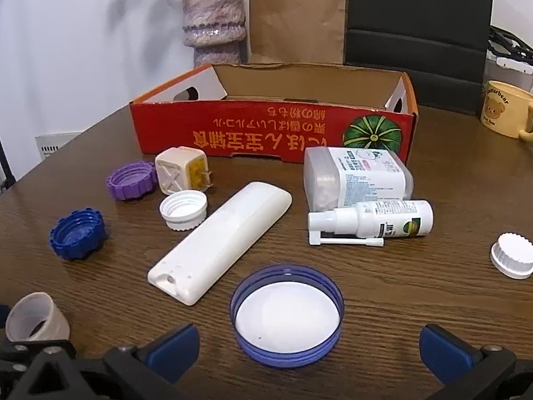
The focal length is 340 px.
Suppose someone pokes the purple cap at (136, 179) so it slides left in the picture; does it go toward the centre or away from the centre of the frame? Away from the centre
If the arm picks up objects in order from the right of the image to the left, which does it grab first, the blue lid at (70, 232) or the blue-rimmed lid at (290, 306)? The blue-rimmed lid
If you crop this photo a little at a time from the bottom edge, which of the blue-rimmed lid at (290, 306) or the blue lid at (70, 232) gets cut off first? The blue-rimmed lid
If the frame were rotated by one half-turn, where would the blue-rimmed lid at (290, 306) sit relative to the purple cap at (136, 179), left or right? Left
Would an on-camera flash light the blue-rimmed lid at (290, 306) less strongly than the purple cap at (136, 179)? No
